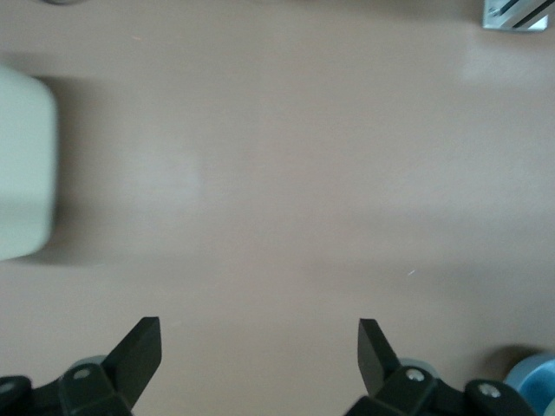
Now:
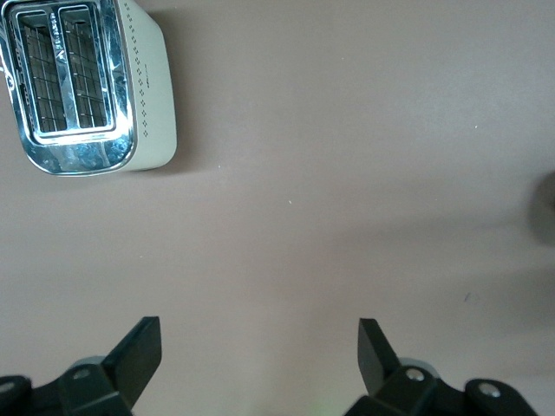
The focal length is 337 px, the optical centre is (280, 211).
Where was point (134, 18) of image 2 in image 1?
out of view
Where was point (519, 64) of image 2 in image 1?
[470, 209]
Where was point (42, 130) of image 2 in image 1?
out of view
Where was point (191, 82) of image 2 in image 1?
[81, 162]
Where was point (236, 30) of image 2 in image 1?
[143, 113]
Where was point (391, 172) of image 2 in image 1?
[303, 310]
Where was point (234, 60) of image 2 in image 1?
[135, 146]
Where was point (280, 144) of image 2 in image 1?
[174, 252]
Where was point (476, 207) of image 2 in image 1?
hidden
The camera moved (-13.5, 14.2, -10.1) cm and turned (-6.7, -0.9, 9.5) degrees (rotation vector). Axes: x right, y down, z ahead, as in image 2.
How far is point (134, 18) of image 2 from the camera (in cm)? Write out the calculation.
Same point in image 1: out of view, so can't triangulate
Depth ~ 44.7 cm
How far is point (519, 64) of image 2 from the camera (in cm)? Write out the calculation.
Same point in image 1: (470, 209)
Lens distortion: small
Corrected for the turn = (470, 209) rotated by (6.7, 0.9, -9.5) degrees = (473, 137)
Shift in y = 137 - 64 = 73 px
Pixels from centre = 137 - 211 = -74 px
Depth = (focal length * move down - pixels from centre * move ahead) / shift = (337 * 14.2 - (-74) * (-10.1)) / 73 = (4785.4 - 747.4) / 73 = 4038 / 73 = 55.3 cm
